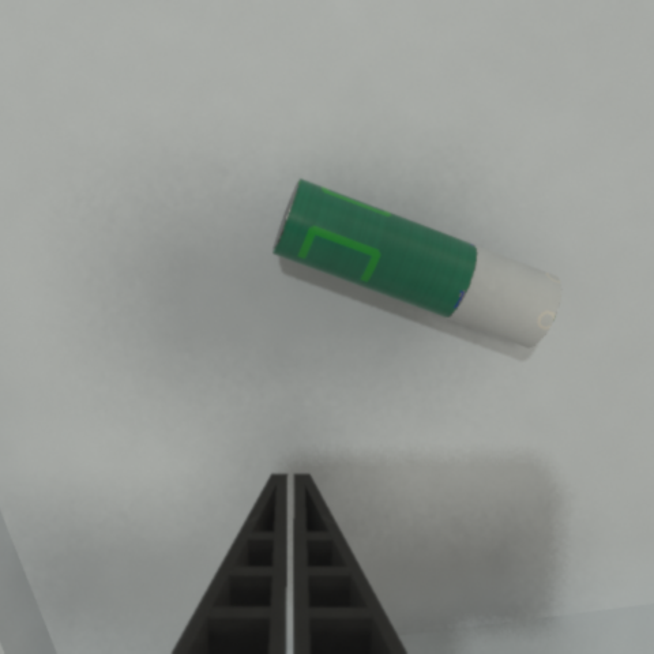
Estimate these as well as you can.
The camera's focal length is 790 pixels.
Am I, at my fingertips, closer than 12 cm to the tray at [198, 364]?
Yes
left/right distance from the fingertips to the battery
Right 3 cm
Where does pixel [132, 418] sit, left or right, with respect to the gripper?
Left
